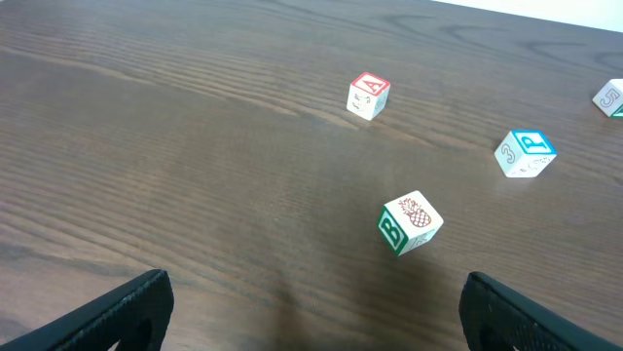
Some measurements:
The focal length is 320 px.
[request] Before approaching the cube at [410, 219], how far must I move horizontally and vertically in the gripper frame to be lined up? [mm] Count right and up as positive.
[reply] +65, -47
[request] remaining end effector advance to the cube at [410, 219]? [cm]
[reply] 10.7
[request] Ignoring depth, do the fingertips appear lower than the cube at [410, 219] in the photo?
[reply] yes
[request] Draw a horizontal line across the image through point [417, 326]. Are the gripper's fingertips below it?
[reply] no
